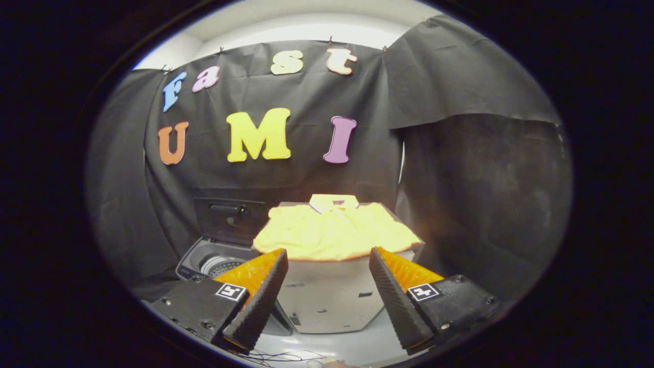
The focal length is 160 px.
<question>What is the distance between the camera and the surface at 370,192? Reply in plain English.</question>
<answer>Seen from the camera, the surface at 370,192 lies at a depth of 908 mm.</answer>
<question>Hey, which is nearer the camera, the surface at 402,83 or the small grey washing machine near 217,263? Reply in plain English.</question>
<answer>Comparing the surface at 402,83 with the small grey washing machine near 217,263, the nearer to the camera is the small grey washing machine near 217,263.</answer>
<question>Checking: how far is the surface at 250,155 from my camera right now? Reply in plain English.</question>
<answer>As far as I can tell, the surface at 250,155 is 792 mm from the camera.</answer>
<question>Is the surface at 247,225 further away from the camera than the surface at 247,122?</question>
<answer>No.</answer>
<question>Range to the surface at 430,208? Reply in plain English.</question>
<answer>From the viewpoint of this photo, the surface at 430,208 is 625 mm away.</answer>
